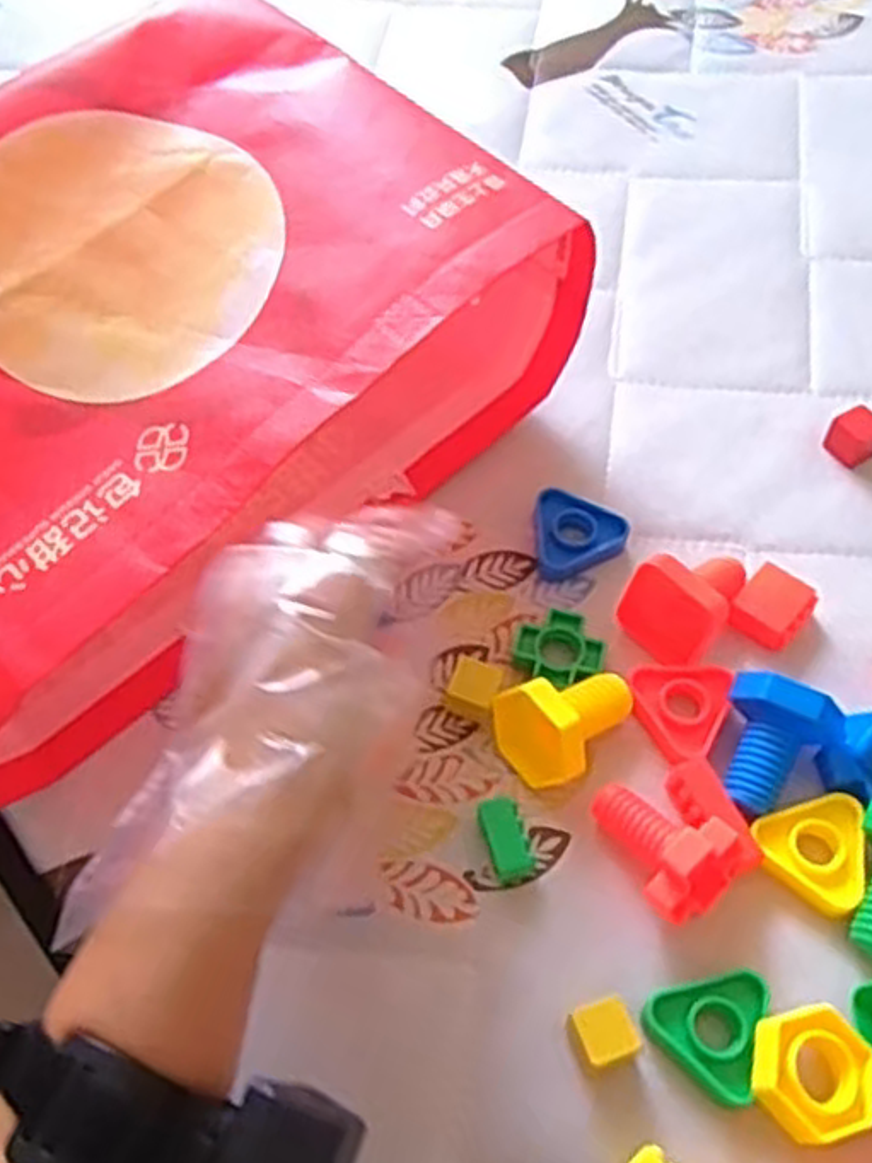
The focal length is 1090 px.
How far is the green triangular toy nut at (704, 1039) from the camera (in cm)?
40.7
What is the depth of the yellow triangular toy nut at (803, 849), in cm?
44.5
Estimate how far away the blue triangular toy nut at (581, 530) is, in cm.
52.9
